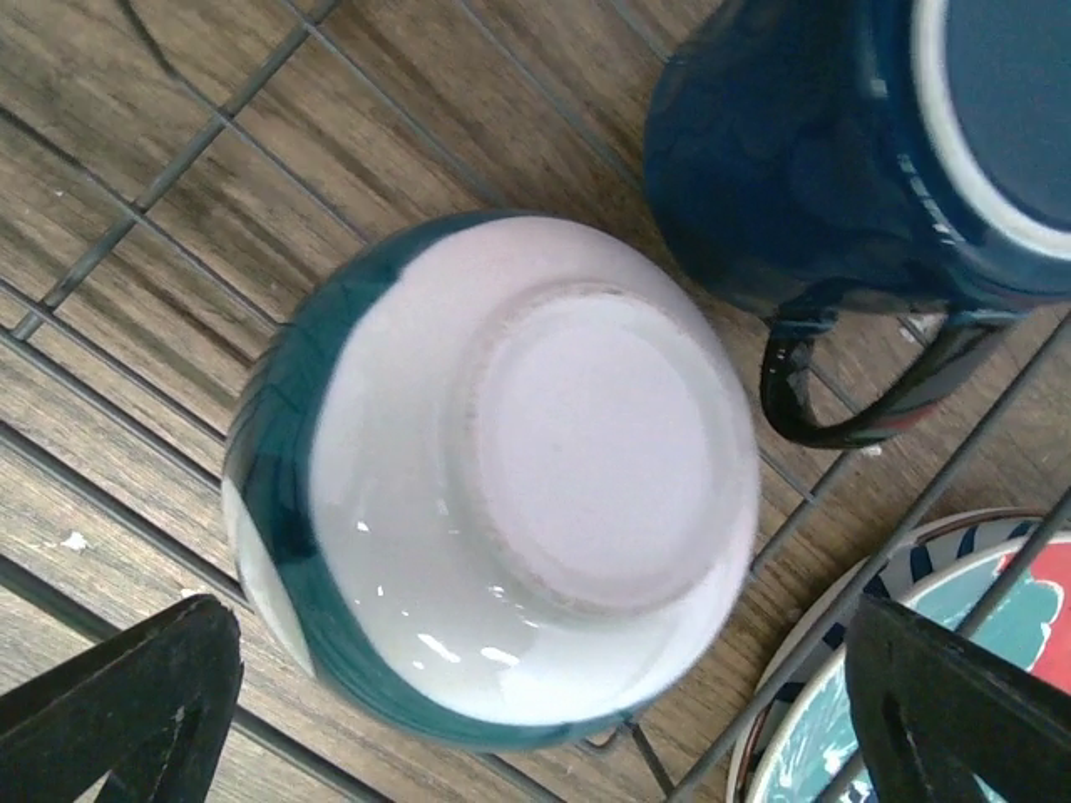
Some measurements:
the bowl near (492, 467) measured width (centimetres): 10
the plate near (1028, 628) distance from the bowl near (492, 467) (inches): 9
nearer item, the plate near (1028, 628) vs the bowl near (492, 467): bowl
